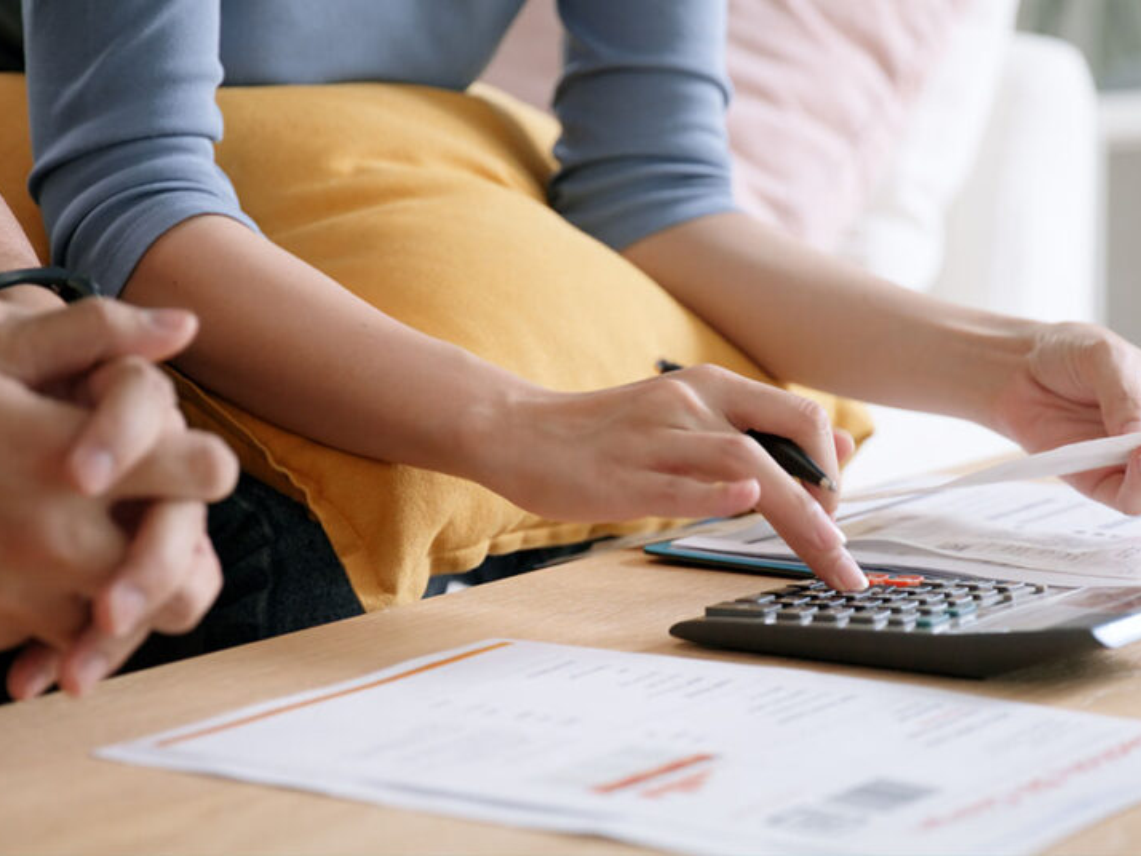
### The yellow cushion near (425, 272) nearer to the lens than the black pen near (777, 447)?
No

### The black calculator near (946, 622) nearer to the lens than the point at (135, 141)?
Yes

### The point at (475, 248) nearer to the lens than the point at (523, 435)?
No

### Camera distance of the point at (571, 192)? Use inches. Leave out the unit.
50.6

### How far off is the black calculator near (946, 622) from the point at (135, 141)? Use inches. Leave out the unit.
16.2

